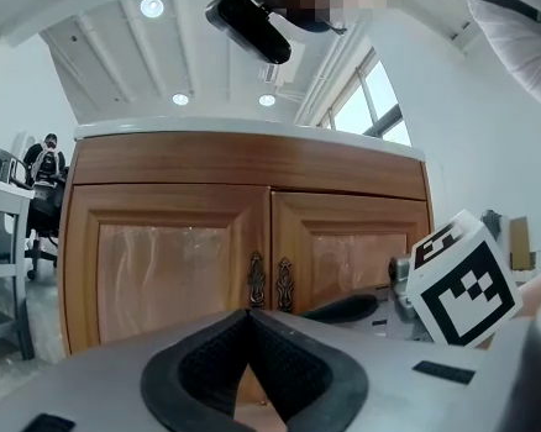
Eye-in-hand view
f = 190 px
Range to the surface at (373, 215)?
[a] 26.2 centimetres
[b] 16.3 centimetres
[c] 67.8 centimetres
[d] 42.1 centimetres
a
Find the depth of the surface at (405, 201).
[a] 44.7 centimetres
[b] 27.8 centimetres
b
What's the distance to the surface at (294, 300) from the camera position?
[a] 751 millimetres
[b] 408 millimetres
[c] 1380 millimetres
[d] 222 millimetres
d
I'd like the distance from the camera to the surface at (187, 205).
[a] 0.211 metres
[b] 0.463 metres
a
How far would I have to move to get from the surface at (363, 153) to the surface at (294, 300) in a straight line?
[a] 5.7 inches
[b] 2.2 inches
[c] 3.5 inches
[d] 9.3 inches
d
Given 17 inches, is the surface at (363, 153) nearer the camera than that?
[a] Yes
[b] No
a
